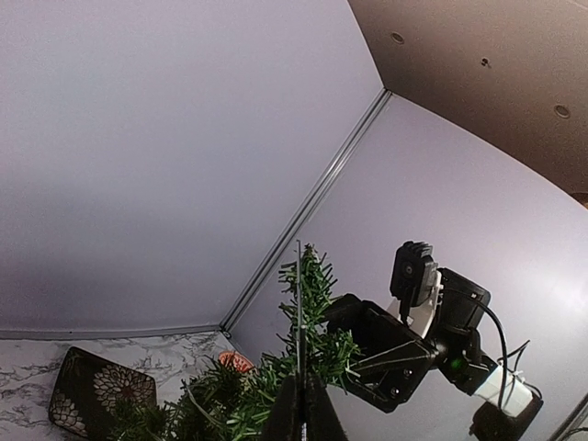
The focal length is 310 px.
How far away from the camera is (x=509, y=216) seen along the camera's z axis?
0.696 meters

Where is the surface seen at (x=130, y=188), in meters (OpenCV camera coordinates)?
(-0.302, -0.067, 0.492)

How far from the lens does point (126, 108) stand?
1.344 feet

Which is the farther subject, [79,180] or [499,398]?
[79,180]

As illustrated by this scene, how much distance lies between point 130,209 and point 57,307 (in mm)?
261

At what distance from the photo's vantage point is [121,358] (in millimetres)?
555

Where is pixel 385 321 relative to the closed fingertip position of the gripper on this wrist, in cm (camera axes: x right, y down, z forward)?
(8.0, 3.6, 18.3)

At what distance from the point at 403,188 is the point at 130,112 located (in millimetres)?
711

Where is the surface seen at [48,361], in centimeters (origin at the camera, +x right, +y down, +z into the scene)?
(-46.6, 25.0, 40.5)

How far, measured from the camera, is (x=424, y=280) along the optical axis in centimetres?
24.7

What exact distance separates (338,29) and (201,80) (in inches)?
14.29

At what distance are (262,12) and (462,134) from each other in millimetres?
641

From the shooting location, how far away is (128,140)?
1.448 feet

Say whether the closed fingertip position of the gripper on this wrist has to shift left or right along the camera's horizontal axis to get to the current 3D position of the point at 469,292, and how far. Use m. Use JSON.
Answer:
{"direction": "right", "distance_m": 0.184}

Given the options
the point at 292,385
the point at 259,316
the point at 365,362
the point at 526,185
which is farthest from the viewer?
the point at 259,316

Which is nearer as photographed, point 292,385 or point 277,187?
point 292,385

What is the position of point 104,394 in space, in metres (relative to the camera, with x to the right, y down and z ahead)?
(-0.360, 0.309, 0.434)

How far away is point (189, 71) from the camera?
1.485 ft

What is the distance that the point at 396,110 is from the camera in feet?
2.933

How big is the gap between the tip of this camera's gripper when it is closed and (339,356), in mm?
113

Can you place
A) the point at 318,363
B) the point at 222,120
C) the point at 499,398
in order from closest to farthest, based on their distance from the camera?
the point at 318,363 → the point at 499,398 → the point at 222,120

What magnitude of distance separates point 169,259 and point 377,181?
0.606 m

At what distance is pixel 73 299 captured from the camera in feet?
1.640

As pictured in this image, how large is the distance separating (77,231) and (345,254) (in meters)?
0.686

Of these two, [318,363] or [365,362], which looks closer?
[318,363]

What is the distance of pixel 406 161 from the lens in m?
0.854

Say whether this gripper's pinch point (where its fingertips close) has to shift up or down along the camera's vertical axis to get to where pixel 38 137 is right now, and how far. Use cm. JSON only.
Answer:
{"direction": "up", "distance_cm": 18.0}
